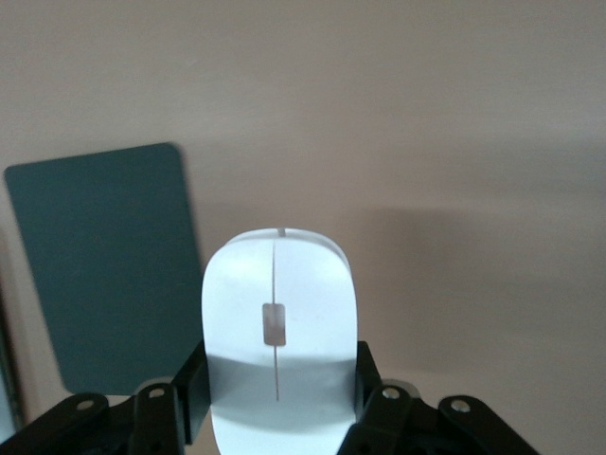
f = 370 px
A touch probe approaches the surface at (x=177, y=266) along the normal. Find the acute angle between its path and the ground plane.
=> 89°
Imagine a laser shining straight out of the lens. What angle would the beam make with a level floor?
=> 73°
